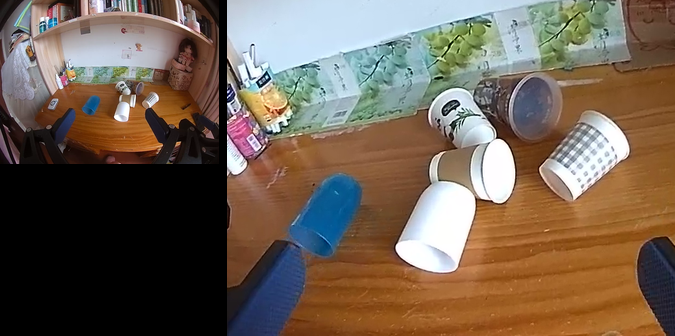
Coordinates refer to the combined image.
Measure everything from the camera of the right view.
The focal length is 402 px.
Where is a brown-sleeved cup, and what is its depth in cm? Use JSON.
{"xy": [475, 169], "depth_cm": 43.2}
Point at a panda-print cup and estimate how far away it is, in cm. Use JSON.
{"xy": [461, 117], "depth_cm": 52.5}
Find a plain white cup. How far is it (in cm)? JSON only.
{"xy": [436, 228], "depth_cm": 39.3}
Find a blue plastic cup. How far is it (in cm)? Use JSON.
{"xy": [329, 214], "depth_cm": 45.8}
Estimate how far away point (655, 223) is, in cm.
37.2
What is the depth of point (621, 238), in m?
0.374
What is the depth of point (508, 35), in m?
0.679
